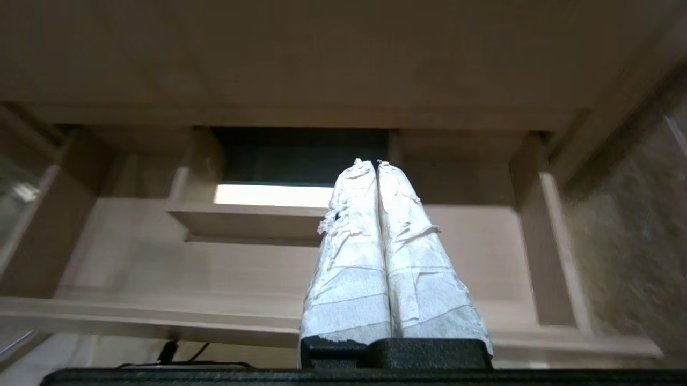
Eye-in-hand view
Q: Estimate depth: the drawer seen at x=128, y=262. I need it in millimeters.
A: Around 667 mm.
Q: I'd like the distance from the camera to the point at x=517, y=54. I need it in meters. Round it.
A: Around 0.44 m.
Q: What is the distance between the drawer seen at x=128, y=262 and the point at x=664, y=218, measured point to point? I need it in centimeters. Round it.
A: Around 88 cm.
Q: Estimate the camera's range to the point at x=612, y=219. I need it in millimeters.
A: Around 583 mm.
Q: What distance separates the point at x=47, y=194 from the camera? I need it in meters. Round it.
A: Around 0.63 m.
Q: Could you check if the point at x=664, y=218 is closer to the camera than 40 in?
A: Yes.
